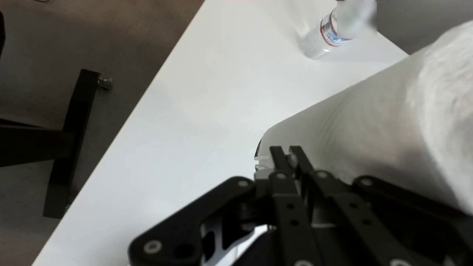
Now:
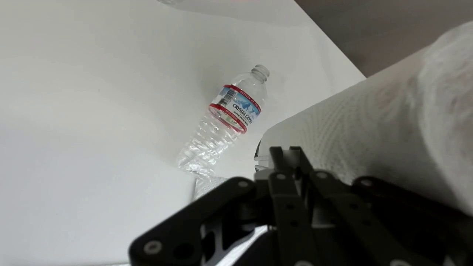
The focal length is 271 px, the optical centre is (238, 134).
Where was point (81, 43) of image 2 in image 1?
[270, 86]
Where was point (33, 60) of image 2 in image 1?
[248, 97]
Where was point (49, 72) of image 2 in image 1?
[255, 104]
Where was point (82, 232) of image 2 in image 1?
hidden
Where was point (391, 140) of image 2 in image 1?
moved
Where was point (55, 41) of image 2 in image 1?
[258, 86]
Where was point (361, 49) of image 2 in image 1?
hidden
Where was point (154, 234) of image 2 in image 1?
on the gripper
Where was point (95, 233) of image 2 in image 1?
hidden
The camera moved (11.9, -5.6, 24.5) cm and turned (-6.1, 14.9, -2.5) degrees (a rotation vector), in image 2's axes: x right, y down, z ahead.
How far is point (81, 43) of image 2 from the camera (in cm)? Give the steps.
Same point in image 1: (270, 86)
Lens distortion: small
Corrected for the turn = (270, 86) rotated by (6.1, -14.9, 2.5) degrees = (202, 55)
Shift in x = 202 - 81 = 121 px
Pixels from centre = 202 - 238 = -36 px
Depth = (focal length * move right - pixels from centre * move ahead) / shift = (271 * 11.9 - (-36) * 24.5) / 121 = (3224.9 - (-882)) / 121 = 4106.9 / 121 = 33.9 cm
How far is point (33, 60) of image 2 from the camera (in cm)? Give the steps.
Same point in image 1: (248, 97)
Lens distortion: small
Corrected for the turn = (248, 97) rotated by (6.1, -14.9, 2.5) degrees = (178, 65)
Shift in x = 178 - 33 = 145 px
Pixels from centre = 178 - 238 = -60 px
Depth = (focal length * move right - pixels from centre * move ahead) / shift = (271 * 11.9 - (-60) * 24.5) / 145 = (3224.9 - (-1470)) / 145 = 4694.9 / 145 = 32.4 cm
